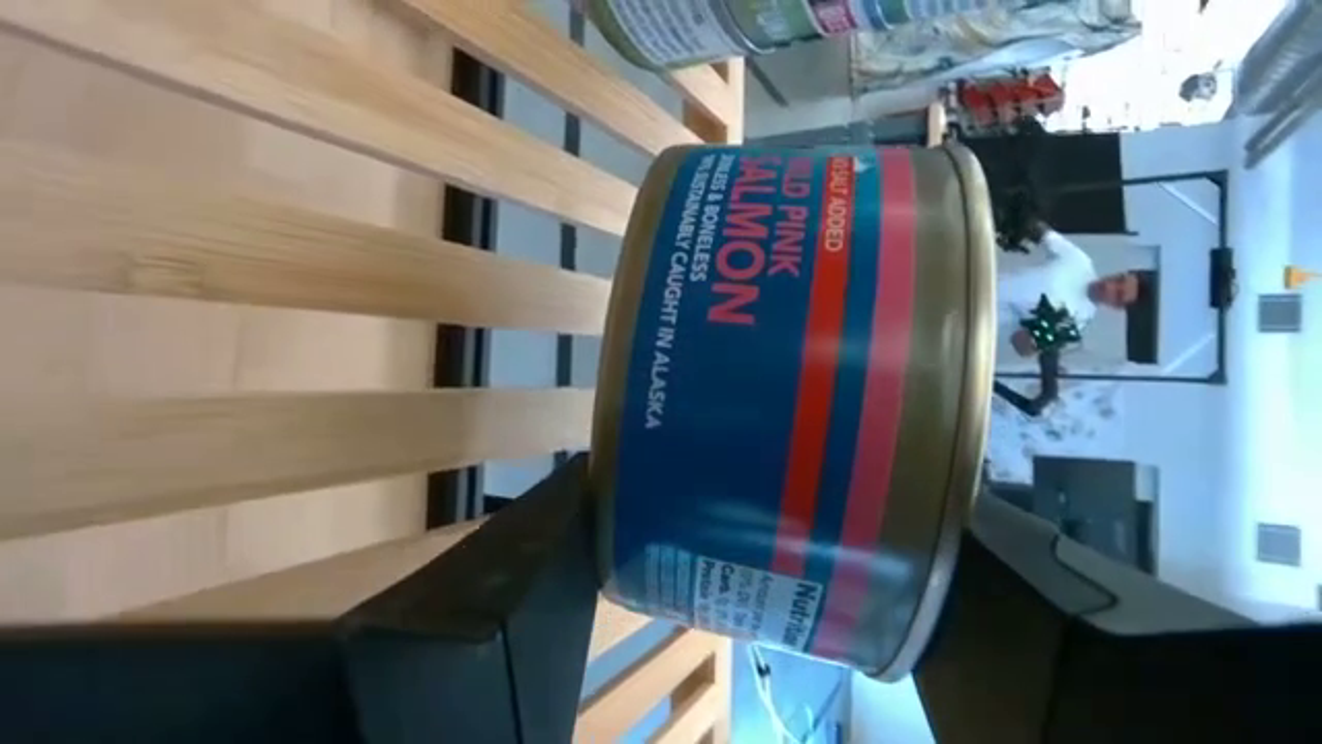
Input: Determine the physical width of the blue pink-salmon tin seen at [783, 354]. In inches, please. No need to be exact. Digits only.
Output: 2
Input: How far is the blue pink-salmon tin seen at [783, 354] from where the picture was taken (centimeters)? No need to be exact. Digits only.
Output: 9
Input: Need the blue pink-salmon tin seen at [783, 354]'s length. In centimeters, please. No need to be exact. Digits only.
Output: 8
